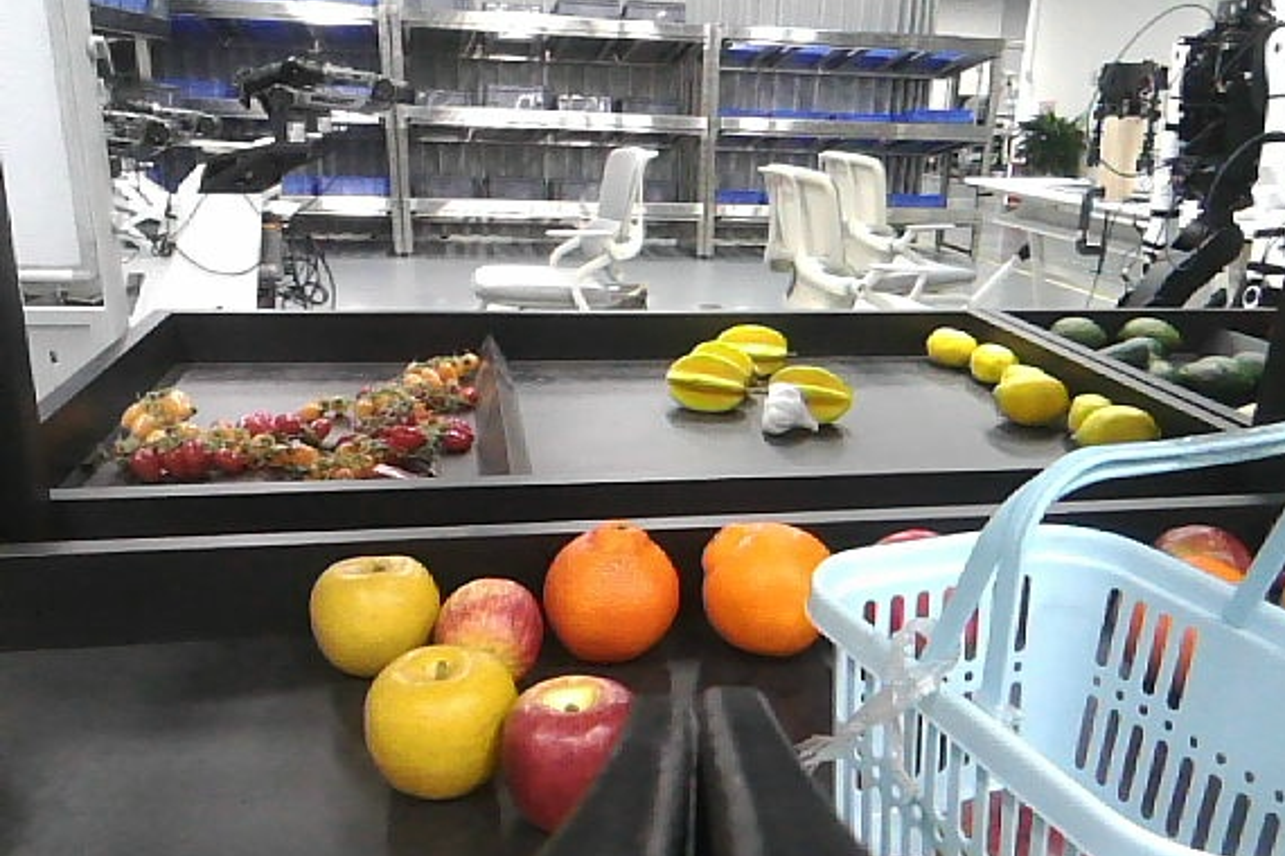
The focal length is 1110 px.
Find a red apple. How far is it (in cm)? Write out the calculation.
Position in the image: (564, 726)
Edge pixels: (521, 810), (588, 675)
Span in the image = √((588 − 521)² + (810 − 675)²) = 151 px
Real span ≈ 7.8 cm
Depth = focal length × real span ÷ span in the image = 1110 × 7.8 ÷ 151 = 57.3 cm
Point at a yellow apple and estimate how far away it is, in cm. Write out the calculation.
Position in the image: (373, 602)
Edge pixels: (318, 641), (429, 572)
Span in the image = √((429 − 318)² + (641 − 572)²) = 131 px
Real span ≈ 8.1 cm
Depth = focal length × real span ÷ span in the image = 1110 × 8.1 ÷ 131 = 68.6 cm
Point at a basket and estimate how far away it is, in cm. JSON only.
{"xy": [1155, 789], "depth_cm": 59.5}
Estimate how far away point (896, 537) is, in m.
0.758
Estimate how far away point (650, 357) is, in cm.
160.7
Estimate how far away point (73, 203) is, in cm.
129.1
